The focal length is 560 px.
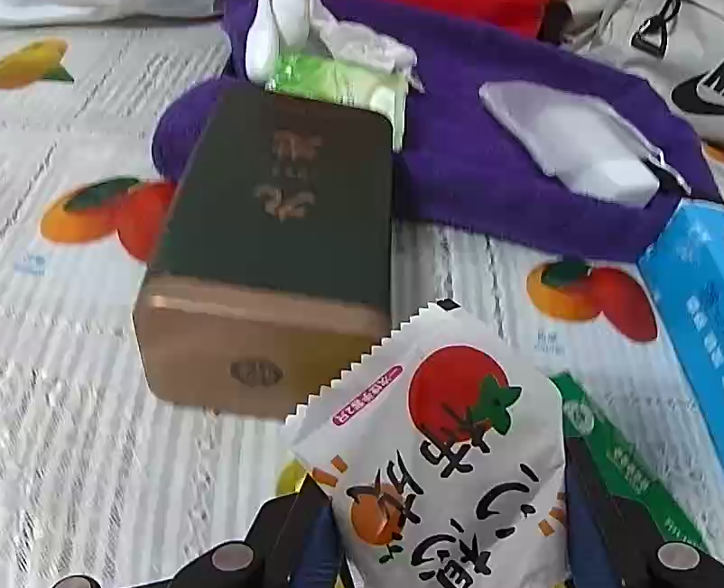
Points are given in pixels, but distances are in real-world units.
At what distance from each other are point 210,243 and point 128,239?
94 millimetres

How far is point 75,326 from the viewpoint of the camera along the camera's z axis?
20.8cm

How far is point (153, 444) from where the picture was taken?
18.7 centimetres

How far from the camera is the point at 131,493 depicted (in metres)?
0.17

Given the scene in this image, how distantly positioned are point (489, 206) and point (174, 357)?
0.17m

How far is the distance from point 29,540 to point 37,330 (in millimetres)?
86

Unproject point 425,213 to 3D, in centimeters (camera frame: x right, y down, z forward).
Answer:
(3.2, -4.1, 28.0)

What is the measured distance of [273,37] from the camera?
286 millimetres

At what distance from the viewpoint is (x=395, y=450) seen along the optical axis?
104 mm

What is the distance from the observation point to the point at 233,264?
0.17m

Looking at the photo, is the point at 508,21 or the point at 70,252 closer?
the point at 70,252

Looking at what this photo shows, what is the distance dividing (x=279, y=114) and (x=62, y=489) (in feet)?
0.54

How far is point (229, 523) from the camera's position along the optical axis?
6.89 inches

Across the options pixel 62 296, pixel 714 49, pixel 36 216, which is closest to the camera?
pixel 62 296

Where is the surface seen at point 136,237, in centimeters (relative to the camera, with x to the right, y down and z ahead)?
(-10.5, -2.6, 24.2)

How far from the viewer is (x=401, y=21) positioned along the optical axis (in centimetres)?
39.1

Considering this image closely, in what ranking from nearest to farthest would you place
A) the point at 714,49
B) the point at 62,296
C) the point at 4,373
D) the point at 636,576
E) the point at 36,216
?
the point at 636,576
the point at 4,373
the point at 62,296
the point at 36,216
the point at 714,49

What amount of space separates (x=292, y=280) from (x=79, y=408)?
0.330ft

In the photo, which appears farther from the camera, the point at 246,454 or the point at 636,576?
the point at 246,454

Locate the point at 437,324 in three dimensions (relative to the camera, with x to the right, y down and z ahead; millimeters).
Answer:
(15, 6, 111)

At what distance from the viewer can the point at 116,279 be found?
8.91 inches

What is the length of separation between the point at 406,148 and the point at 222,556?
27.4 cm

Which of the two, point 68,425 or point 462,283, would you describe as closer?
point 68,425
